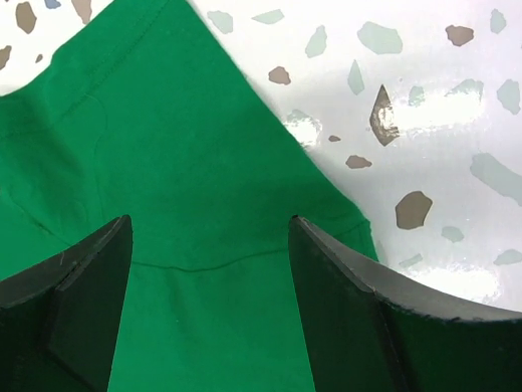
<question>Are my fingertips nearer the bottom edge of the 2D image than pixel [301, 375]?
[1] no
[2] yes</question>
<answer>[1]</answer>
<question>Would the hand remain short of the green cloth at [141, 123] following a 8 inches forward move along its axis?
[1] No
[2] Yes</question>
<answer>[1]</answer>
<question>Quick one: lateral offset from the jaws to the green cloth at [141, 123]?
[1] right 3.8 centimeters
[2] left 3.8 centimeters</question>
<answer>[2]</answer>
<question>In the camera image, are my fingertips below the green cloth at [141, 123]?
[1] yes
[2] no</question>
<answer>[1]</answer>
